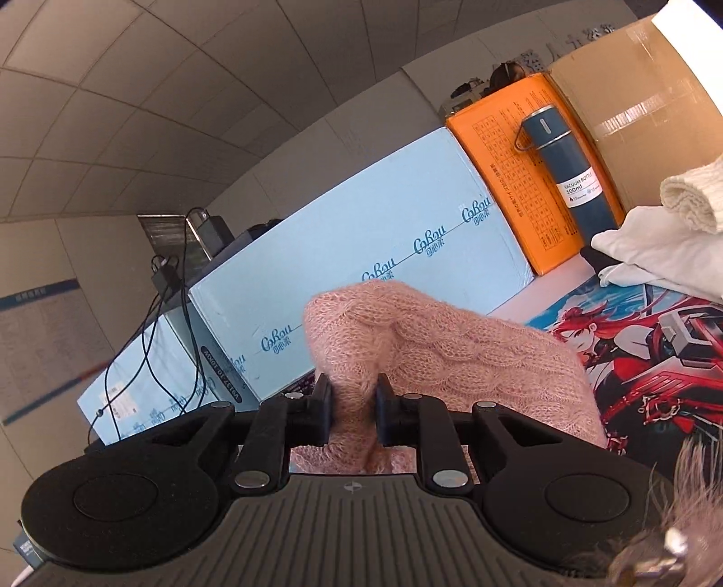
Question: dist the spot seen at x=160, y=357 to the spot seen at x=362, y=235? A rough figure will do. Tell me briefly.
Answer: Looks like 16 in.

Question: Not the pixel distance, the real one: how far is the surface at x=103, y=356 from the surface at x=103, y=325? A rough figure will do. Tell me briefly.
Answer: ~11 in

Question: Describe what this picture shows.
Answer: A black two-fingered gripper has pink knitted fabric between its fingers, with light blue boxes, an orange box, a dark blue bottle, a cardboard box, white cloth and a colourful illustrated mat around it.

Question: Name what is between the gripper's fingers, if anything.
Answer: pink knitted fabric

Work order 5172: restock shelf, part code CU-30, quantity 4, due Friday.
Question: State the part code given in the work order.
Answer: CU-30

